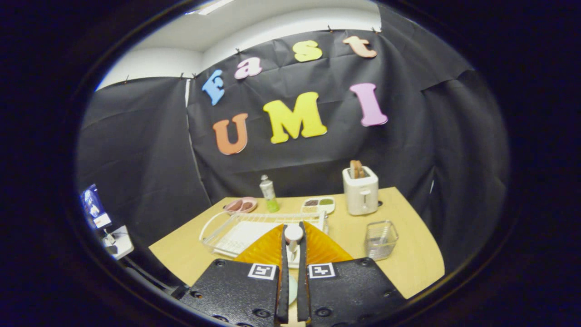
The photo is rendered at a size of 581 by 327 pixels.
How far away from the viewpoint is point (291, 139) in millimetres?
848

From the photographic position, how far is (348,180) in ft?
1.832

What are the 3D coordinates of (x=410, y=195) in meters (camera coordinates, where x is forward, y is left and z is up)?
(0.748, -0.796, -0.224)

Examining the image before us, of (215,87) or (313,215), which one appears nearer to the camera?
(313,215)

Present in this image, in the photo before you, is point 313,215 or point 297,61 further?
point 297,61

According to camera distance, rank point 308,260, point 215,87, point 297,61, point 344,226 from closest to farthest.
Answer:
point 308,260 → point 344,226 → point 297,61 → point 215,87

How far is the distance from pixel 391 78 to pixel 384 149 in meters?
0.553

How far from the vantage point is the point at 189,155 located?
0.995m

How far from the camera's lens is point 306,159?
85.9cm

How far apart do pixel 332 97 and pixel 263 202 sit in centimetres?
81.5

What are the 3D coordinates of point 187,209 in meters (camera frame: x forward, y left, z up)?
(0.897, 0.871, -0.387)

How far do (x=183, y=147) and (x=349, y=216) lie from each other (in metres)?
1.277

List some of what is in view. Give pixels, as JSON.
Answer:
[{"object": "small white spoon", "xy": [293, 234]}, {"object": "table", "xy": [408, 263]}]

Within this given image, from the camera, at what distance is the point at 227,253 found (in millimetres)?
341

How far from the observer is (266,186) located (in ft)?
2.160

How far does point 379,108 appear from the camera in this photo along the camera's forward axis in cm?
68.2

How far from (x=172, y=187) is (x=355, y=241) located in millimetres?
1201

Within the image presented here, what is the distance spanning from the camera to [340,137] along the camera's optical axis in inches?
30.81
